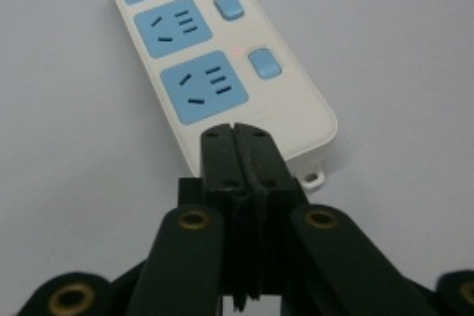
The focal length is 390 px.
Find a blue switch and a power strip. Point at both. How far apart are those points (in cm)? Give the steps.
Blue switch: pixel (263, 60), depth ≈ 19.3 cm
Power strip: pixel (228, 78), depth ≈ 18.8 cm
Difference across the image ≈ 2.0 cm
Depth difference = 19.3 - 18.8 = 0.5 cm
Total distance = sqrt(difference across the image^2 + depth difference^2) = sqrt(2.0^2 + 0.5^2) = 2.1 cm
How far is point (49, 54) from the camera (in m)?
0.24
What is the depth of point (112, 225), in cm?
18.8
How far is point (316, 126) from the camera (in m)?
0.17
